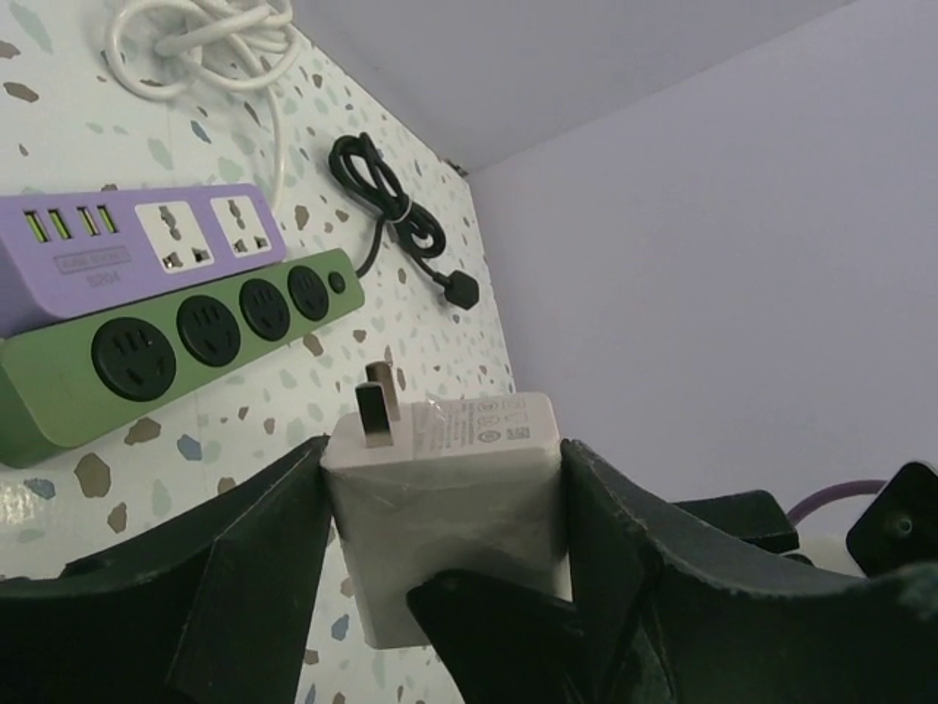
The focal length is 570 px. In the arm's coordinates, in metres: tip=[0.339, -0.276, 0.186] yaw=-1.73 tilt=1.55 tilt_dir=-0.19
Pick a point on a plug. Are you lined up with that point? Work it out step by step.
Plug: pixel (455, 499)
Going straight down, the gripper lands at: (446, 451)
Gap right in the image ≈ -0.008 m
Gap up in the image ≈ -0.020 m
Image right, in the arm's axes = (cos(yaw), sin(yaw)) = (cos(-1.73), sin(-1.73)) = (-0.159, -0.987)
Image up, in the arm's axes = (-sin(yaw), cos(yaw)) = (0.987, -0.159)
Move = gap right * image right + gap up * image up = -0.008 * (-0.159, -0.987) + (-0.020) * (0.987, -0.159) = (-0.018, 0.011) m
New position = tip + move = (0.339, -0.276) + (-0.018, 0.011) = (0.321, -0.265) m
Length of the move = sqrt((-0.018)^2 + 0.011^2) = 0.021 m
Lined up (within 0.02 m)? 0.021 >= 0.02, so no
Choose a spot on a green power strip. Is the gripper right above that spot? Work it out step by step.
Green power strip: pixel (176, 345)
Going straight down, the gripper lands at: (446, 451)
Gap right in the image ≈ -0.001 m
Gap up in the image ≈ 0.095 m
Image right, in the arm's axes = (cos(yaw), sin(yaw)) = (cos(-1.73), sin(-1.73)) = (-0.159, -0.987)
Image up, in the arm's axes = (-sin(yaw), cos(yaw)) = (0.987, -0.159)
Move = gap right * image right + gap up * image up = -0.001 * (-0.159, -0.987) + 0.095 * (0.987, -0.159) = (0.094, -0.014) m
New position = tip + move = (0.339, -0.276) + (0.094, -0.014) = (0.433, -0.290) m
Length of the move = sqrt(0.094^2 + (-0.014)^2) = 0.095 m
Lined up (within 0.02 m)? 0.095 >= 0.02, so no
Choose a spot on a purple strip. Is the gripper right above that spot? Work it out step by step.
Purple strip: pixel (132, 242)
Going straight down, the gripper lands at: (446, 451)
Gap right in the image ≈ -0.039 m
Gap up in the image ≈ 0.124 m
Image right, in the arm's axes = (cos(yaw), sin(yaw)) = (cos(-1.73), sin(-1.73)) = (-0.159, -0.987)
Image up, in the arm's axes = (-sin(yaw), cos(yaw)) = (0.987, -0.159)
Move = gap right * image right + gap up * image up = -0.039 * (-0.159, -0.987) + 0.124 * (0.987, -0.159) = (0.129, 0.019) m
New position = tip + move = (0.339, -0.276) + (0.129, 0.019) = (0.468, -0.257) m
Length of the move = sqrt(0.129^2 + 0.019^2) = 0.130 m
Lined up (within 0.02 m)? 0.130 >= 0.02, so no
